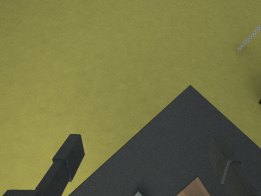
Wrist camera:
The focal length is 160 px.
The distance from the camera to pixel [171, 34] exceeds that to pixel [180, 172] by 47 inches.
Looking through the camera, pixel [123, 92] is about 46 inches away.
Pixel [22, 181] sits 33 inches from the camera.
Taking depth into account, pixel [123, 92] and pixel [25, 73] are 26 inches apart.
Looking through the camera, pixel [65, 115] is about 41 inches away.
